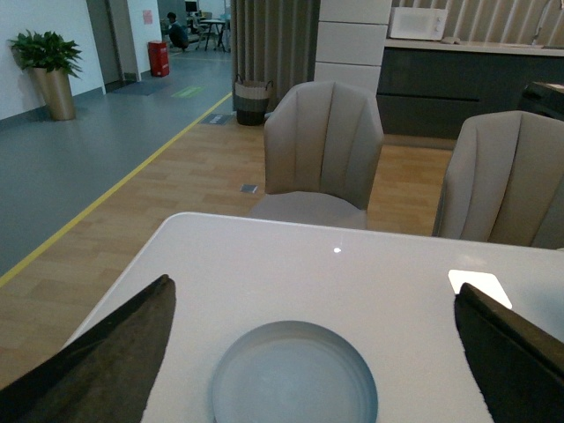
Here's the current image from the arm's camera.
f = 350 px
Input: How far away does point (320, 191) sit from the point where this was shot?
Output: The depth is 1.293m.
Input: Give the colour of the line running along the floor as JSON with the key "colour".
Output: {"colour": "yellow"}
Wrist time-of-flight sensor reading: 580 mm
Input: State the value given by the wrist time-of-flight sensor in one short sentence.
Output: The wrist time-of-flight sensor reads 580 mm.
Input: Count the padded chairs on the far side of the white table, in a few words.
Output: Two chairs
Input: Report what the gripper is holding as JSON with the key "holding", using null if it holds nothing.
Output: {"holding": null}
